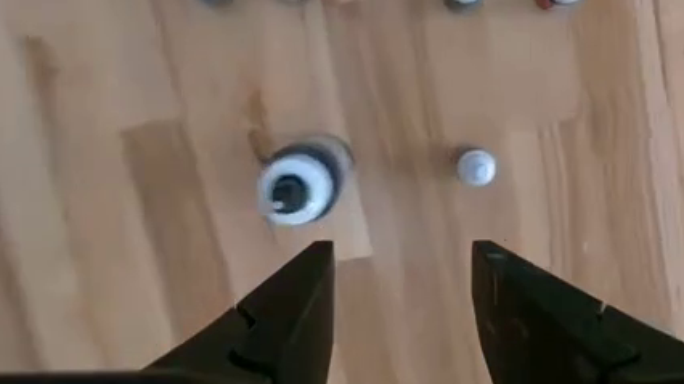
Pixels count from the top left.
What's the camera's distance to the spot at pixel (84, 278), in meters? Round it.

~0.33m

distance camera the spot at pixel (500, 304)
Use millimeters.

~87mm

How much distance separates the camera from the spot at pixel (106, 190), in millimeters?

~319mm

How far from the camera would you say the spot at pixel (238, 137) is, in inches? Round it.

~12in

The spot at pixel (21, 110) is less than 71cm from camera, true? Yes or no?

Yes

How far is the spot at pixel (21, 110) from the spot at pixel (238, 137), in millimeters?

~133mm

